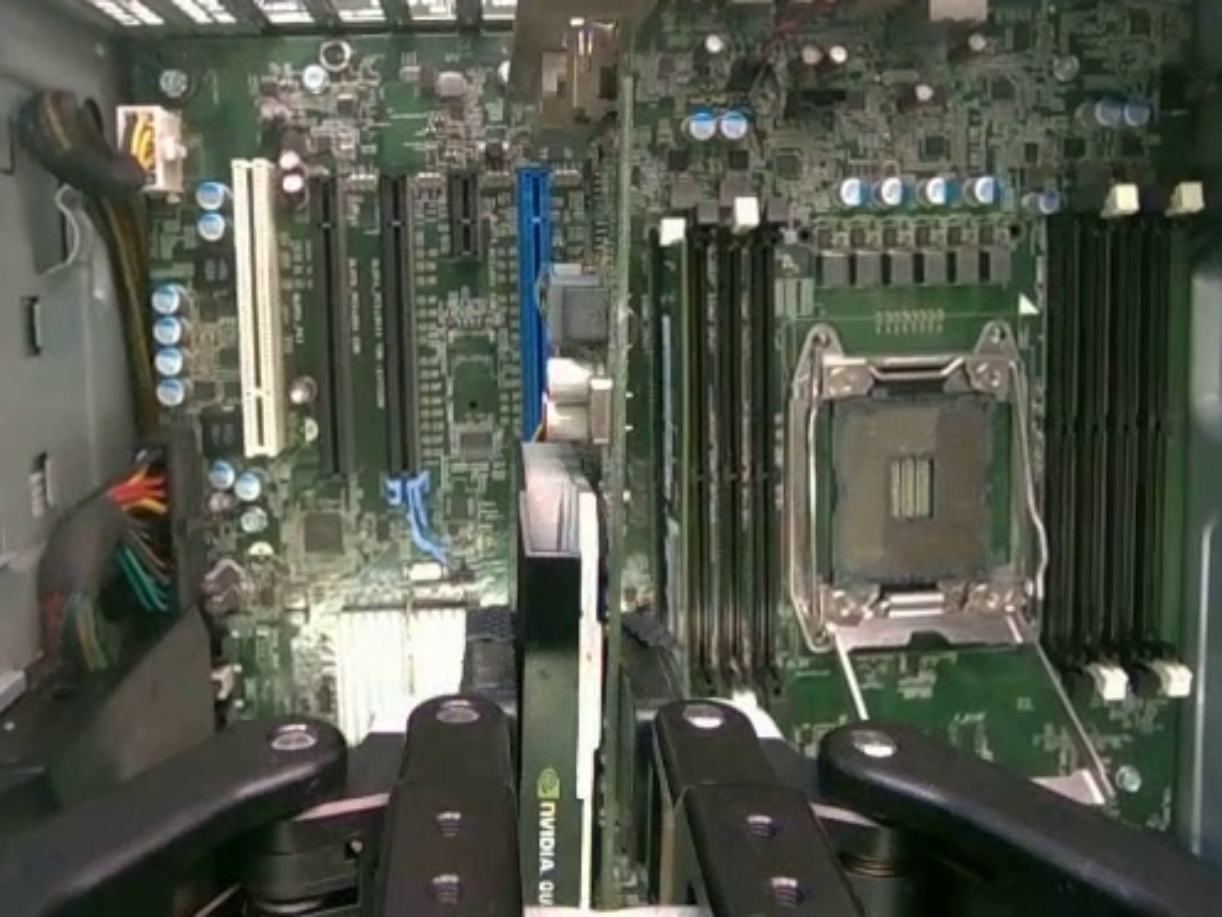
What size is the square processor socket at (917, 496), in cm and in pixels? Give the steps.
True size ≈ 6.0 cm
Edge pixels: (917, 395), (917, 585)
Apparent size = 585 - 395 = 190 px
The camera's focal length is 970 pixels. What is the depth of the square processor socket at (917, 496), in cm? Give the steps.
Depth = focal length × true size / apparent size = 970 × 6.0 / 190 = 30.6 cm
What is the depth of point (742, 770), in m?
0.10
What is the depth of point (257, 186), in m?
0.28
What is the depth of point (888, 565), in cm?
30.2
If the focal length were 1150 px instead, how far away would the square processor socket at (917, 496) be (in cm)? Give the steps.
Depth = focal length × true size / apparent size = 1150 × 6.0 / 190 = 36.3 cm
